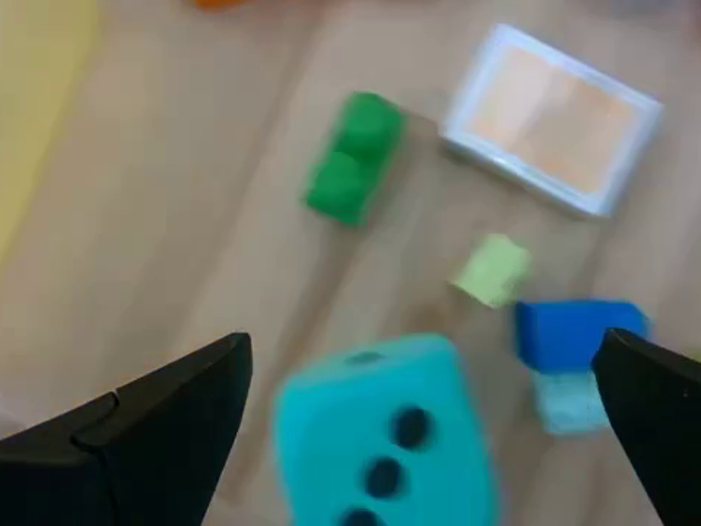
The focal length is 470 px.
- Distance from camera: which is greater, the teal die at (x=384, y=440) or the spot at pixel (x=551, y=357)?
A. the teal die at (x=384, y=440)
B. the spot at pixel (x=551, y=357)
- B.
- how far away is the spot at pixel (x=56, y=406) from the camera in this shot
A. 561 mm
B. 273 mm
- B.
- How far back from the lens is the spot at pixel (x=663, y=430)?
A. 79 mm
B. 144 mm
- A.
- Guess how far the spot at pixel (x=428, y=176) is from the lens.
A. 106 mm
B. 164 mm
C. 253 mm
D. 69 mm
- C.
